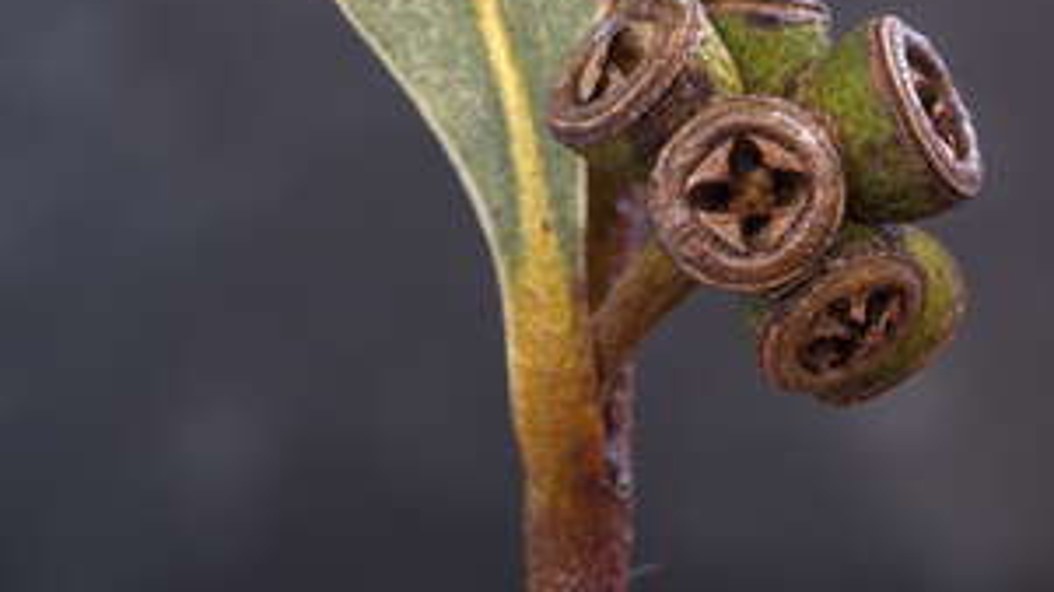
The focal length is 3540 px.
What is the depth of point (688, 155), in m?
0.116
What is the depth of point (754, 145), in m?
0.117
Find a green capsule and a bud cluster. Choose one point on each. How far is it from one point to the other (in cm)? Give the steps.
Green capsule: at (863, 317), depth ≈ 11.8 cm
Bud cluster: at (786, 169), depth ≈ 11.7 cm
Offset across the image ≈ 0.6 cm
Depth offset = 11.8 - 11.7 = 0.1 cm
Straight-line distance = √(offset across the image² + depth offset²) = √(0.6² + 0.1²) = 0.6 cm
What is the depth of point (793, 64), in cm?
11.9
